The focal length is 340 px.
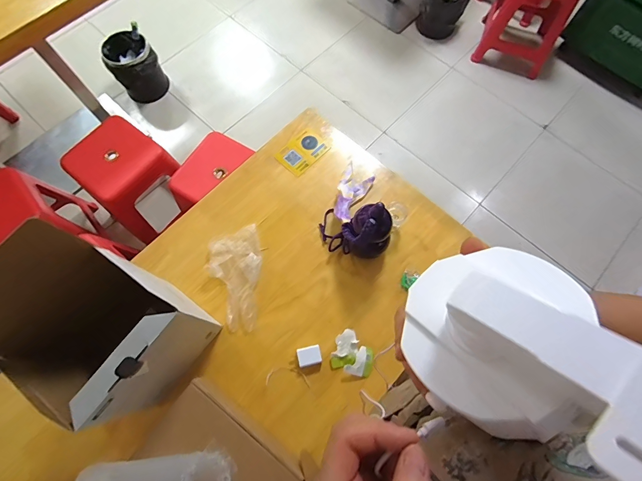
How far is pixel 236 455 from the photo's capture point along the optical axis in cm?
56.6

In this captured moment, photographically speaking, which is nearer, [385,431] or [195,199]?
[385,431]

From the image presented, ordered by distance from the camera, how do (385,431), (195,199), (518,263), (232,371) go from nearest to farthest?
(385,431)
(518,263)
(232,371)
(195,199)

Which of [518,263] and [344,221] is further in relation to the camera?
[344,221]

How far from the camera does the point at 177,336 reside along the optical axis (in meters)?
0.62

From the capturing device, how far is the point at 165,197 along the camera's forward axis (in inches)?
63.43

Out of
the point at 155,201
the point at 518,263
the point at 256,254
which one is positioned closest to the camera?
the point at 518,263

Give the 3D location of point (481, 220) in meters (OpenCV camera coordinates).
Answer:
(0.800, -0.100, 1.705)

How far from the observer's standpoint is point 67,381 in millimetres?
531

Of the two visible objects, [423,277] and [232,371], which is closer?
[423,277]

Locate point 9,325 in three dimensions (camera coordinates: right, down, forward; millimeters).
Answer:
(-454, 124, 500)

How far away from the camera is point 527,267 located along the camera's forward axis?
0.816 ft

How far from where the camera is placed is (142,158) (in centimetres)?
128.3

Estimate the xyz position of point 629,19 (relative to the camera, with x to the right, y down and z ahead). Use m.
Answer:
(1.615, -1.161, 1.800)

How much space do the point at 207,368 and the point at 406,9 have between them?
2501 millimetres

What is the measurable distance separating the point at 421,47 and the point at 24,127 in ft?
7.85

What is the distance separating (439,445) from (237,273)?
1.755 ft

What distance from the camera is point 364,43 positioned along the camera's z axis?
2.18 metres

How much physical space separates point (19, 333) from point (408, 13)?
2599mm

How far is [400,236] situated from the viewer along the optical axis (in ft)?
2.69

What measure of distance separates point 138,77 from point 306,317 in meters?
1.74

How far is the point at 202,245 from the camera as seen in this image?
2.588 ft

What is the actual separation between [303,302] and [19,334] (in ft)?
1.54
